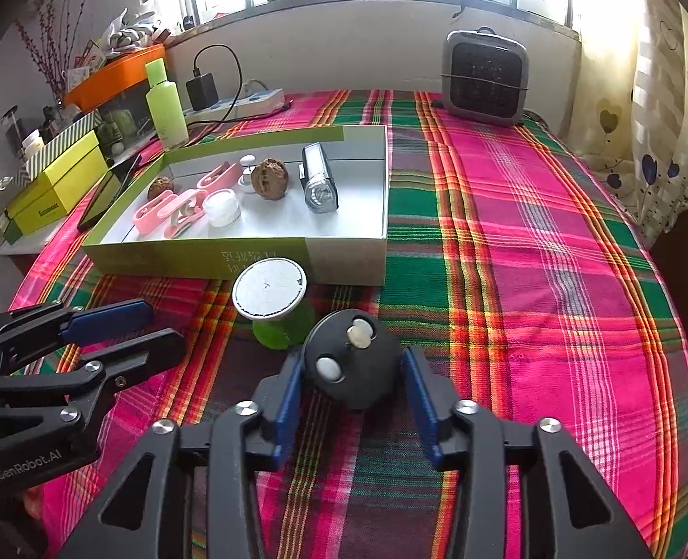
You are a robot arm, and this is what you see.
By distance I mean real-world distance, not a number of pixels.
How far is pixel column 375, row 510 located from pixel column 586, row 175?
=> about 379 millimetres
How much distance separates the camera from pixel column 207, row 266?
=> about 158 millimetres
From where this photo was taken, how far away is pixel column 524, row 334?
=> about 125 millimetres
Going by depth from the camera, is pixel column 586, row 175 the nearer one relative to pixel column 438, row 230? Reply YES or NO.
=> NO
